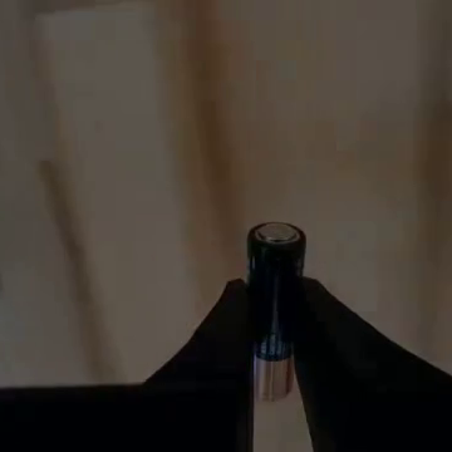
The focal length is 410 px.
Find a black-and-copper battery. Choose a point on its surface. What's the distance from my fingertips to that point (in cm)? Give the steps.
Where the fingertips would meet: pixel (276, 300), depth ≈ 11.0 cm
Black-and-copper battery: pixel (276, 239), depth ≈ 9.6 cm
Ahead = object depth - fingertip depth = 9.6 - 11.0 = -1.4 cm
Right of the fingertips ≈ -0.1 cm
Down from the fingertips ≈ -1.7 cm
Distance = √(ahead² + right² + down²) = √((-1.4)² + (-0.1)² + (-1.7)²) = 2.2 cm
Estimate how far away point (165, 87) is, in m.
0.144
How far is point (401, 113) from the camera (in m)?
0.141
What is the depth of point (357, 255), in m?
0.160
